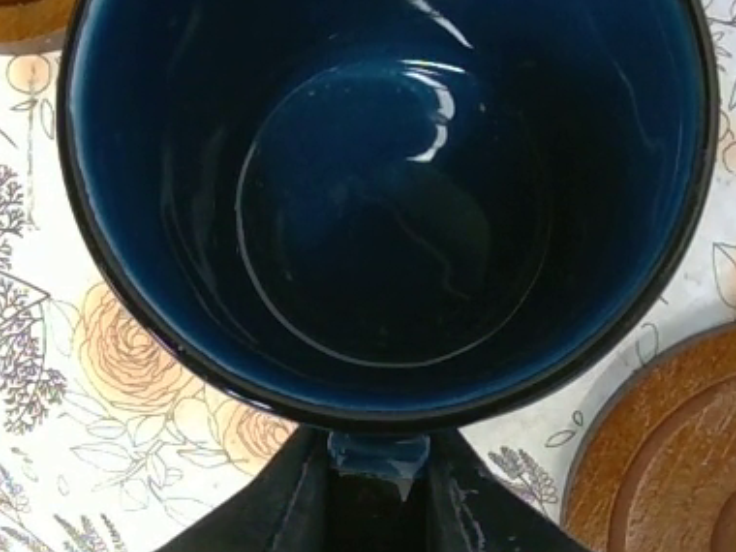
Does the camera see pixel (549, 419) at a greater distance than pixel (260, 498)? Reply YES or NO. YES
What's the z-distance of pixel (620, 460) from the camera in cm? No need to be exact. 19 centimetres
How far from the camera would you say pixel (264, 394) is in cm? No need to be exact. 11 centimetres
